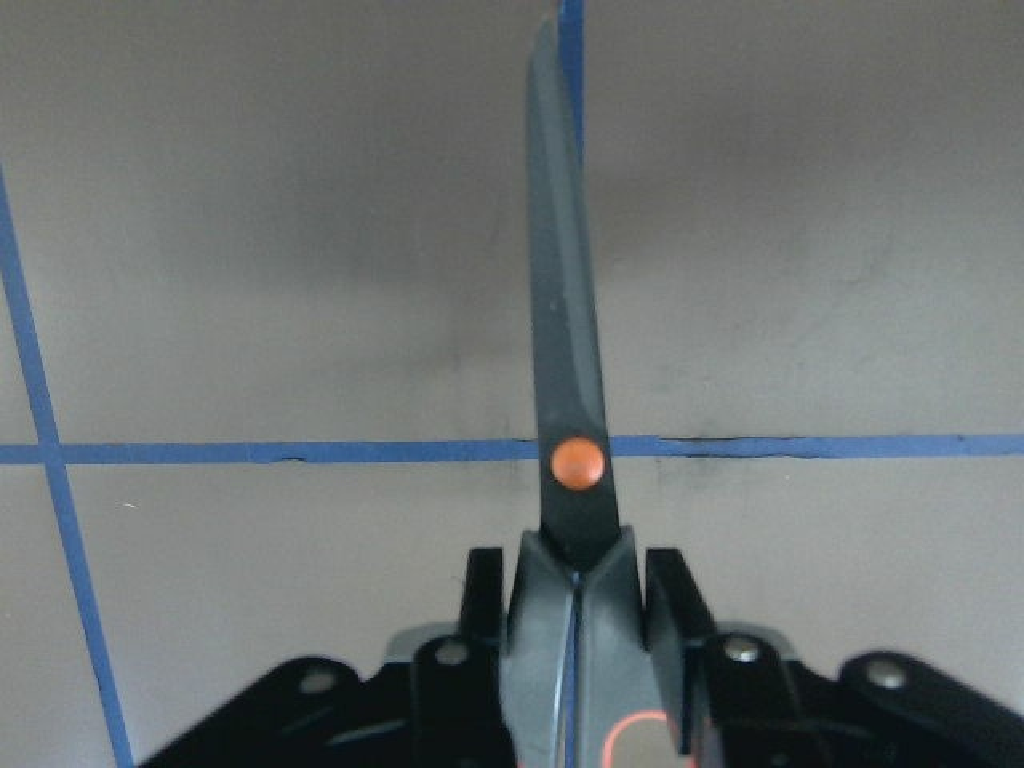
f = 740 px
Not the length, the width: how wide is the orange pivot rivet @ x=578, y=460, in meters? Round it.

Maybe 0.01m.

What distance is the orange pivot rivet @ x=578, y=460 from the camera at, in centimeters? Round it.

The orange pivot rivet @ x=578, y=460 sits about 15cm away.

